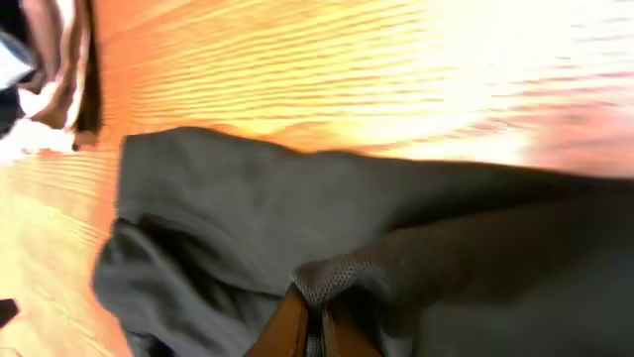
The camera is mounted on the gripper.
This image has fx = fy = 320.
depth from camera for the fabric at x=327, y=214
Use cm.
17.5
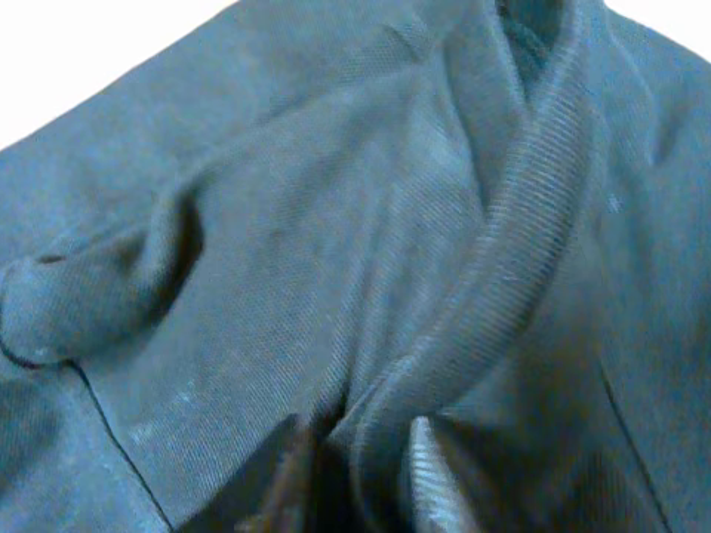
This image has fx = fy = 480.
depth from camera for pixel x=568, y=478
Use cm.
9.8
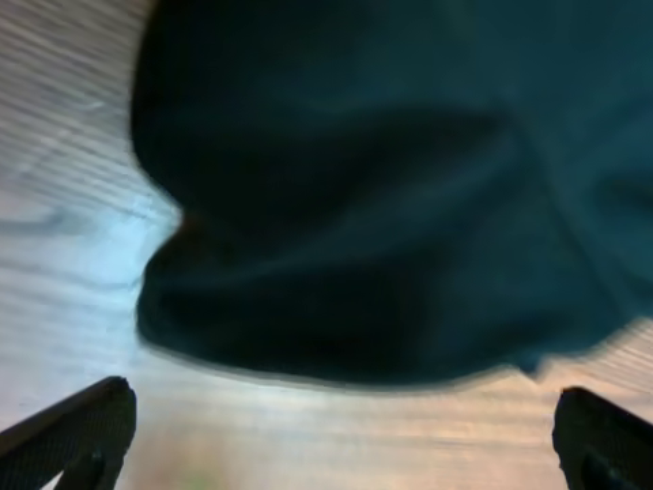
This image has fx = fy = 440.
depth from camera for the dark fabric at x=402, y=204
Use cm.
13.1
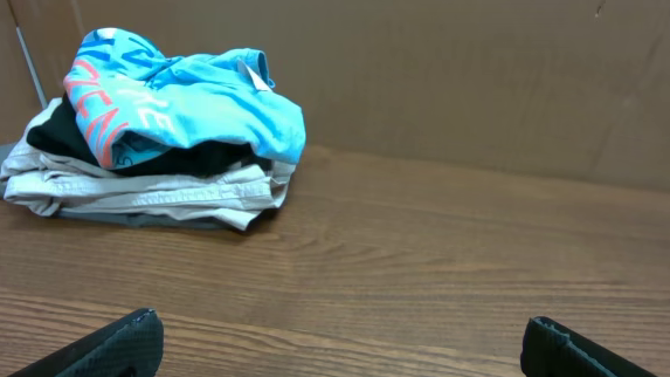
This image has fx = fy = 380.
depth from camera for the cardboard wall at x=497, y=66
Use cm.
53.7
